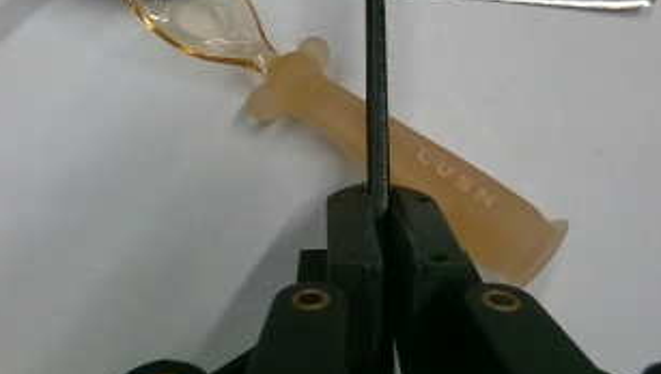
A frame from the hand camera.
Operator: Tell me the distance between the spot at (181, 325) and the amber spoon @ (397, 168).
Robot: Approx. 6 cm
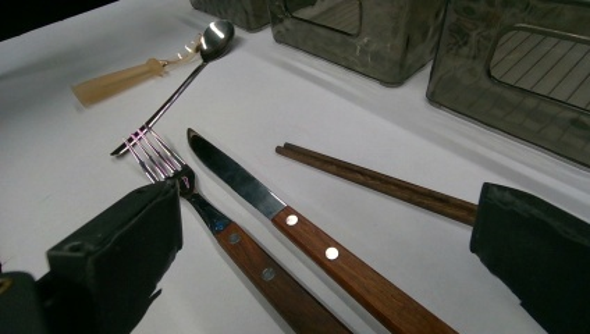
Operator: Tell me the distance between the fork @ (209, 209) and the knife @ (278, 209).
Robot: Approx. 4 cm
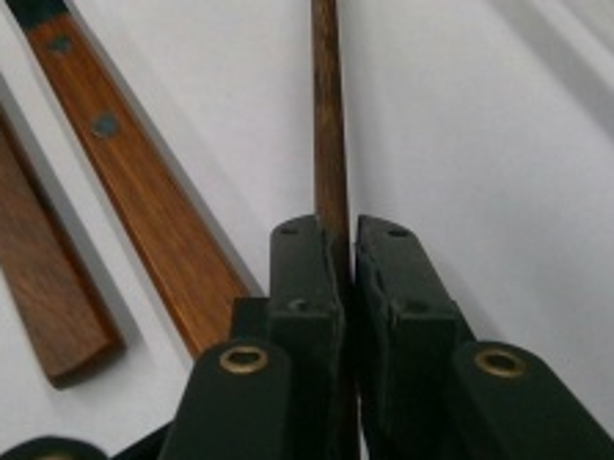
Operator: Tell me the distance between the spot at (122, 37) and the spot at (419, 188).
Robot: Approx. 8 cm
